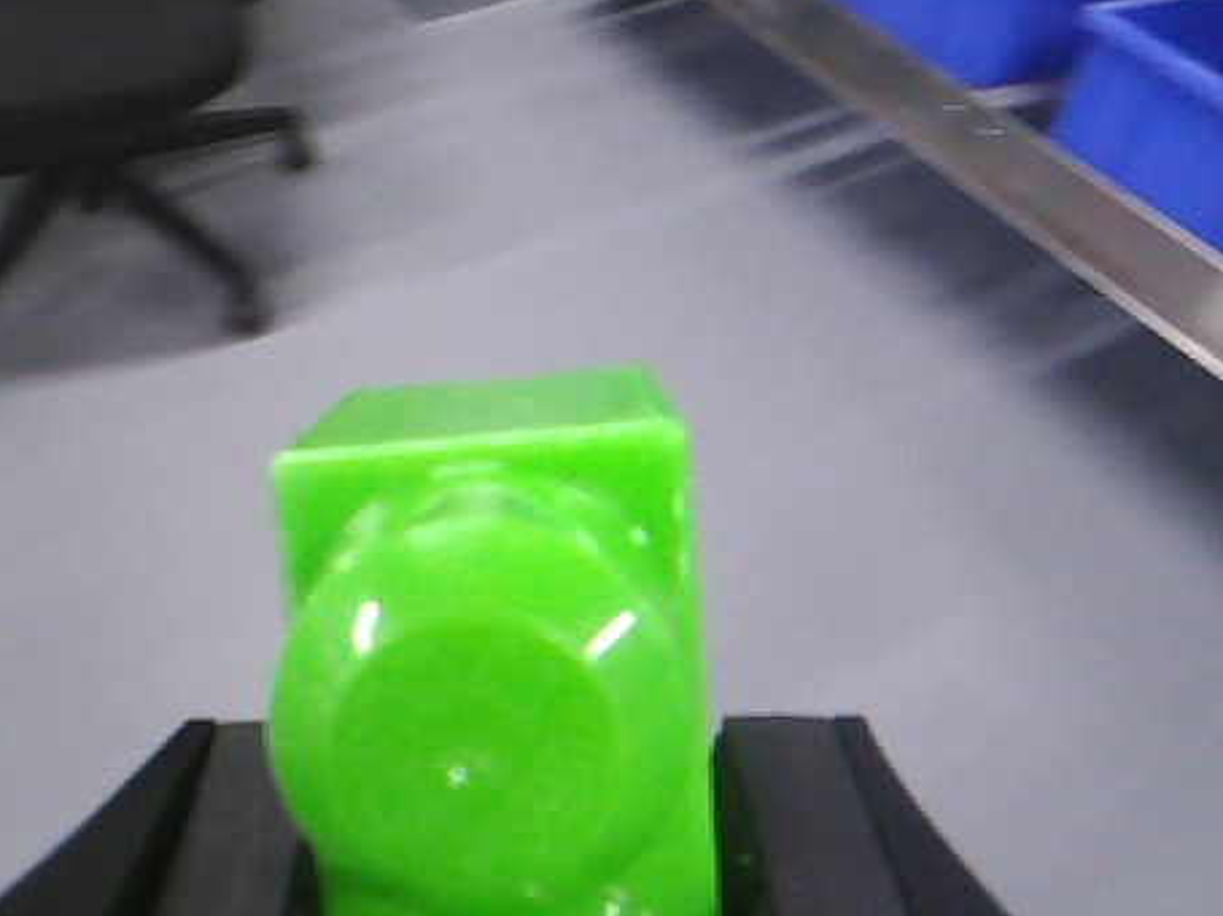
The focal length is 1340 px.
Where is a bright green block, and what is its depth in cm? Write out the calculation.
Location: (488, 717)
Edge pixels: (278, 775), (708, 741)
Size in the image = sqrt((708 - 278)^2 + (775 - 741)^2) = 431 px
Actual size: about 3.1 cm
Distance from the camera = focal length * actual size / size in the image = 1340 * 3.1 / 431 = 9.6 cm
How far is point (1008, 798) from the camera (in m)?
1.342
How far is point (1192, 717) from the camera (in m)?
1.408
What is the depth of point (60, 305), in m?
1.862
